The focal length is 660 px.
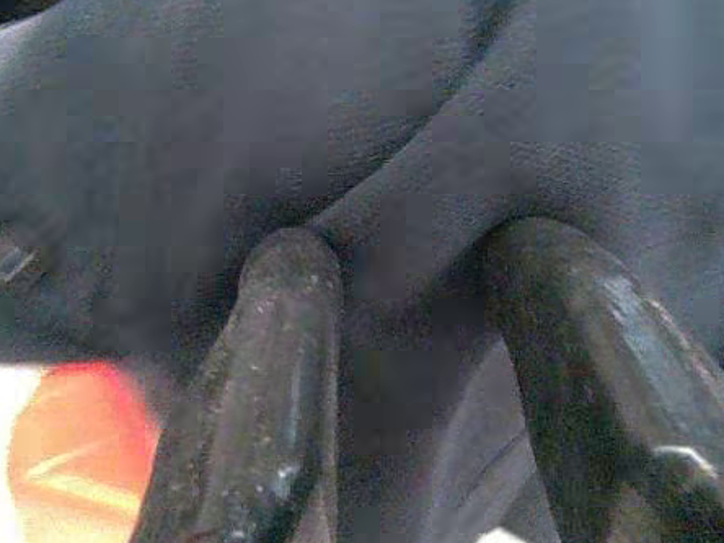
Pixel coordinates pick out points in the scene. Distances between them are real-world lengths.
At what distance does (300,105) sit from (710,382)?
0.067m

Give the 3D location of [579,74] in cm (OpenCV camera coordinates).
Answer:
(3.1, -2.8, 9.5)

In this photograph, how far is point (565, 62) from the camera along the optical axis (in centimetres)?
9.4

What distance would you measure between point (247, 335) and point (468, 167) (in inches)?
1.73

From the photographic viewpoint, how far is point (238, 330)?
0.069m

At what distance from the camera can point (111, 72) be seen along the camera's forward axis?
0.341 ft

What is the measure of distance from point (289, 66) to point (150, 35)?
0.022 m

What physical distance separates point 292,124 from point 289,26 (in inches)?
0.56

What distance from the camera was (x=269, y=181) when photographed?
0.103 metres

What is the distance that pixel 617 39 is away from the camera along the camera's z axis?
0.096 m

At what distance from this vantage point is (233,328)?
0.070 m

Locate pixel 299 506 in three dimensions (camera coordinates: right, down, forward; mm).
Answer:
(-5, 20, 58)

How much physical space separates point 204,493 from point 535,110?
2.65 inches

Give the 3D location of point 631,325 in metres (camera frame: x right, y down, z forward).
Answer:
(0.026, 0.005, 0.066)

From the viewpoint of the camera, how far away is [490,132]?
9.4cm

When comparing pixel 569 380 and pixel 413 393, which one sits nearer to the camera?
pixel 569 380

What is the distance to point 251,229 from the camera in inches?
4.18

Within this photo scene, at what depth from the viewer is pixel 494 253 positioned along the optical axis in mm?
90

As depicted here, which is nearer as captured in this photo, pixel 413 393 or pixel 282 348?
pixel 282 348

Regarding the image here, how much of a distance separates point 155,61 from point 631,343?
0.079m
